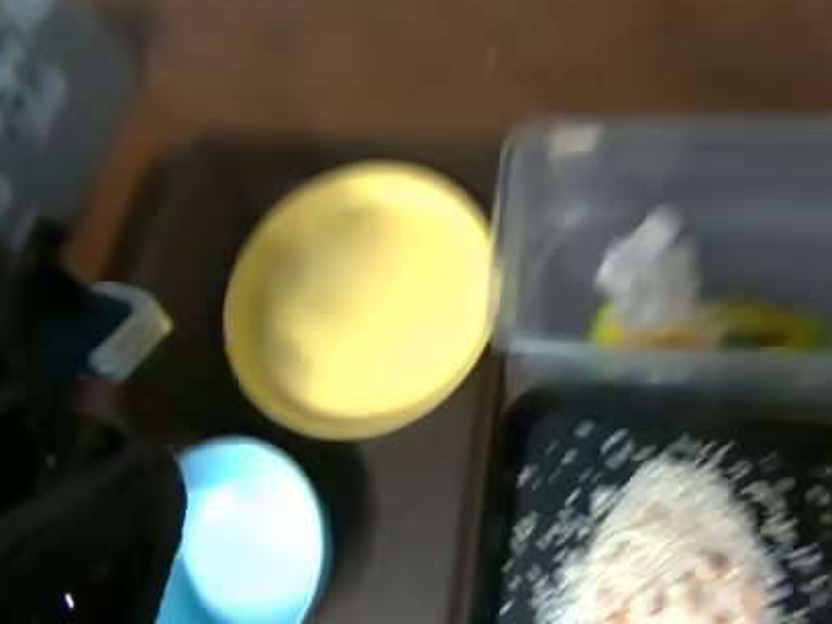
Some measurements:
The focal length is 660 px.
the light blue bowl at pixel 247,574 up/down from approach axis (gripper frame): down by 10 in
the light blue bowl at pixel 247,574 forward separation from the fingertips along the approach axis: 8 in
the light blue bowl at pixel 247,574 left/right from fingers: left by 6 in
